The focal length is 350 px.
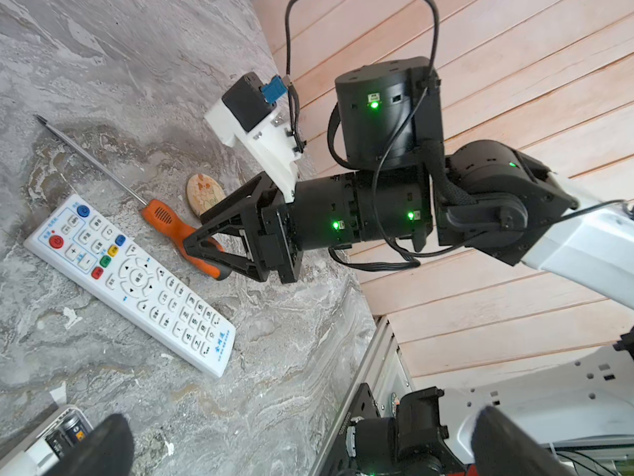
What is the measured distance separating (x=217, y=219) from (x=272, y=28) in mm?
602

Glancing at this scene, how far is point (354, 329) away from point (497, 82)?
0.479m

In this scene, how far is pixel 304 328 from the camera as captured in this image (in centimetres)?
49.1

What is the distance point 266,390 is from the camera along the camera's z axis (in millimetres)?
390

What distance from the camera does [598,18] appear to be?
0.557m

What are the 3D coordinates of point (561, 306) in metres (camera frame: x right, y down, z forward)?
(0.447, 0.117, 0.666)

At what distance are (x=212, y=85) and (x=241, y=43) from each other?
6.16 inches

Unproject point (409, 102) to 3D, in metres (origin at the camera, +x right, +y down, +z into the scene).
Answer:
(0.061, -0.084, 0.233)

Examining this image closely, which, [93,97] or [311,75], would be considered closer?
[93,97]

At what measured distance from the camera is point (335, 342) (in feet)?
1.826

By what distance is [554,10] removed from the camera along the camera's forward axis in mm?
572

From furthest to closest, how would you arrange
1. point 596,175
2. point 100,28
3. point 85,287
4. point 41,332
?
point 596,175 → point 100,28 → point 85,287 → point 41,332

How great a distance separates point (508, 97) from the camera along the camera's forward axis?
24.51 inches

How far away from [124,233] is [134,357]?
0.091m

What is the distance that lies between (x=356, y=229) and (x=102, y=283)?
19.4 centimetres

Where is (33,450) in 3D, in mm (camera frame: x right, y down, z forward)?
(-160, 112, 191)

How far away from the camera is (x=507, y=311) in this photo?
70.2cm

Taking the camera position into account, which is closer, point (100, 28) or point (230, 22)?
point (100, 28)

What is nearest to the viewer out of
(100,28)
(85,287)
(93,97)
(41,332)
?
(41,332)

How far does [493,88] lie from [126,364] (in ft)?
2.215

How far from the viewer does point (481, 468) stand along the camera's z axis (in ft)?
0.306

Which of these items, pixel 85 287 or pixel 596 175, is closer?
pixel 85 287

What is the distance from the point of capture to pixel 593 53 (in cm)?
56.9
